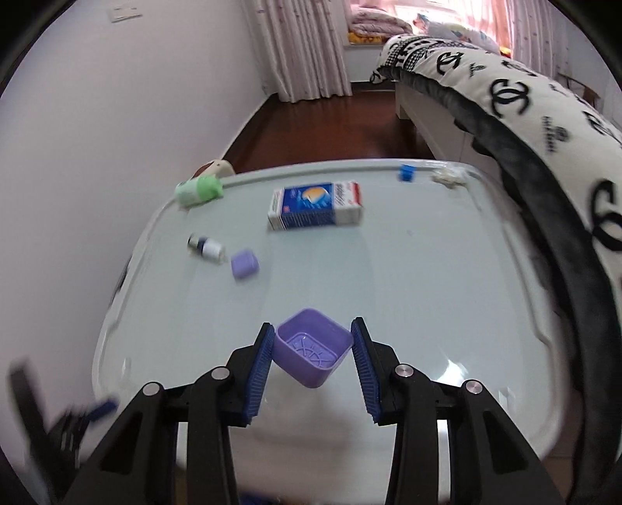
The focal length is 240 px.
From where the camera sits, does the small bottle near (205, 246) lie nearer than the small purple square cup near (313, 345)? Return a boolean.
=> False
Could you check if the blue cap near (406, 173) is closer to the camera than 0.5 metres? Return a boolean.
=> True
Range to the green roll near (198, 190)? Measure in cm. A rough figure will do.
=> 36
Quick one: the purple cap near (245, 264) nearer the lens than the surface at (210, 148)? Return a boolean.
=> True
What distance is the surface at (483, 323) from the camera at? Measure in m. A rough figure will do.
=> 0.20
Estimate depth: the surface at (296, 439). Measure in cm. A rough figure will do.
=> 18
